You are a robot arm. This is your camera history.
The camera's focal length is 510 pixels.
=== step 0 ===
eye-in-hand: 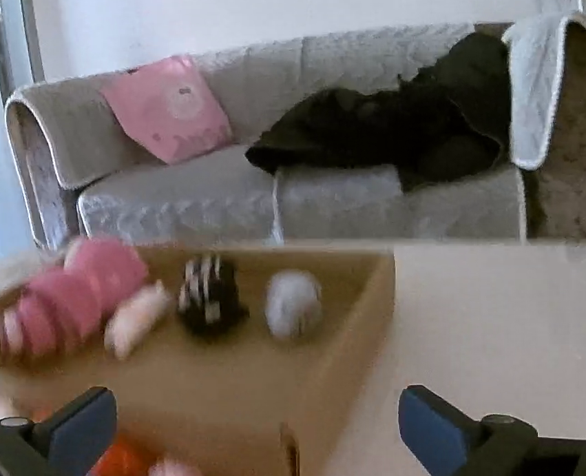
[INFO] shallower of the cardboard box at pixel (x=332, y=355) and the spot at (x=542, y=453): The spot at (x=542, y=453)
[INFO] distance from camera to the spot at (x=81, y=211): 139.7 centimeters
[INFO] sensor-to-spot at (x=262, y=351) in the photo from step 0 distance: 36.9 centimeters
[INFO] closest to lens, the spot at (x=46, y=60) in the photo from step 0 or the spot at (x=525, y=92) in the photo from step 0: The spot at (x=525, y=92) in the photo from step 0
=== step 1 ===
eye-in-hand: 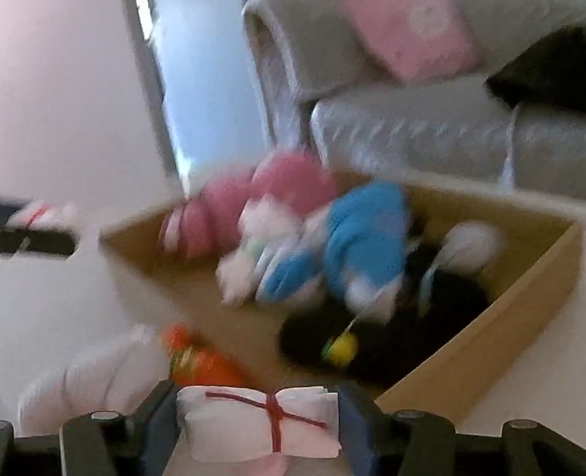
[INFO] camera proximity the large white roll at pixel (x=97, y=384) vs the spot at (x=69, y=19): The large white roll at pixel (x=97, y=384)
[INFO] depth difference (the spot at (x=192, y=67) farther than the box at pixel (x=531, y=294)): 227.1 centimeters
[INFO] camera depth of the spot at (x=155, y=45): 260.3 centimeters
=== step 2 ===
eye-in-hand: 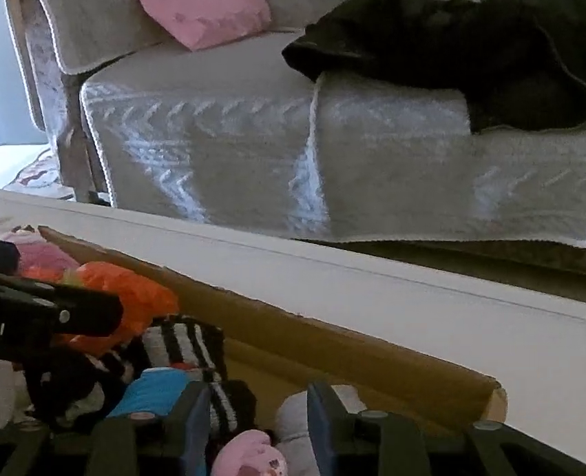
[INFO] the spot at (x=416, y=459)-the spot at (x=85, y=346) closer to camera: The spot at (x=416, y=459)
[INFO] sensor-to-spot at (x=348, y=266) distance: 36.1 centimeters
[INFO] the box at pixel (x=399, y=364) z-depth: 22.3 centimeters
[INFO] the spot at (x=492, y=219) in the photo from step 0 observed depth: 108.5 centimeters
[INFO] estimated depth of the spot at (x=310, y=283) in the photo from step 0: 39.0 centimeters
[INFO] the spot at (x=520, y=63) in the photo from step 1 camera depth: 111.0 centimeters
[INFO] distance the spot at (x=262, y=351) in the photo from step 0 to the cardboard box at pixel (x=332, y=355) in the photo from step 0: 11.3 centimeters
